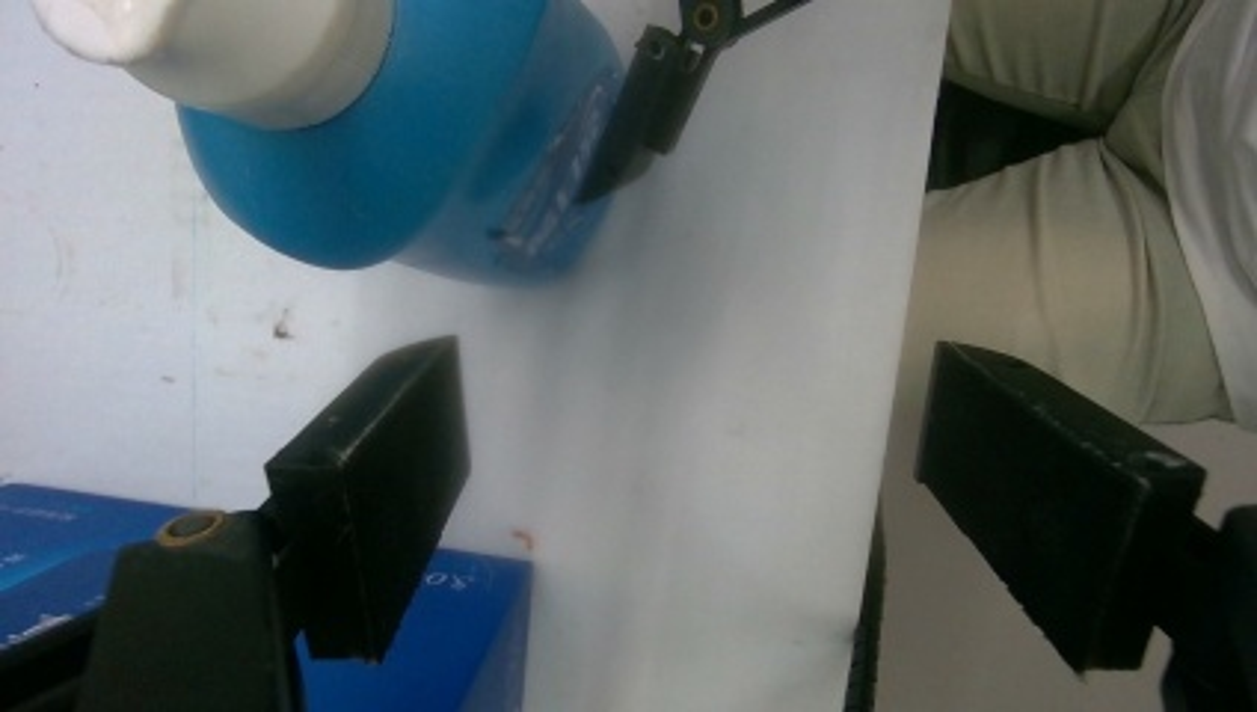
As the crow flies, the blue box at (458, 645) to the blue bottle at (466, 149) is 0.17 m.
